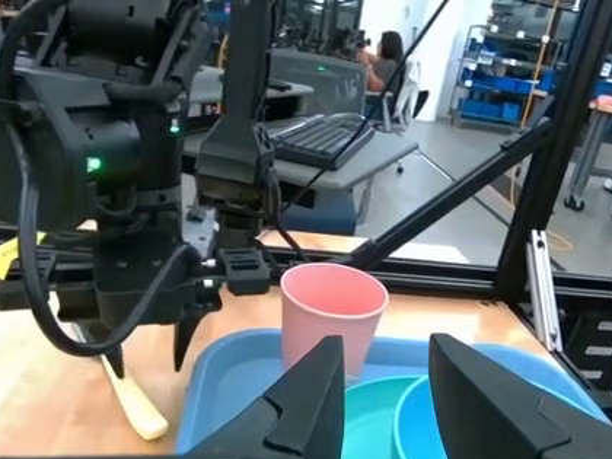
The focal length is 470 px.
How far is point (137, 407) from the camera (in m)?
0.360
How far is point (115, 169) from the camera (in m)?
0.251
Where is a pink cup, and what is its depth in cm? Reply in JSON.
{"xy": [337, 299], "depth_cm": 38.2}
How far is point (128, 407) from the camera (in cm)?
35.9
